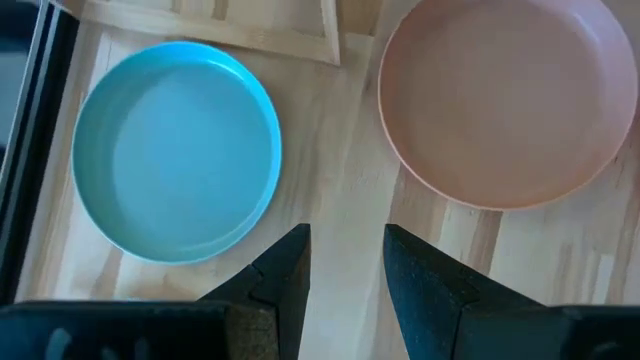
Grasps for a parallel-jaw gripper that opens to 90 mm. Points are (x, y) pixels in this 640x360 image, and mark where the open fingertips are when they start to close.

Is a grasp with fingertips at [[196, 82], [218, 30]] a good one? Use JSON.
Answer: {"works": true}

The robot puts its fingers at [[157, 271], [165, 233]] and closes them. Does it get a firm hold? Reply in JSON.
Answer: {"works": true}

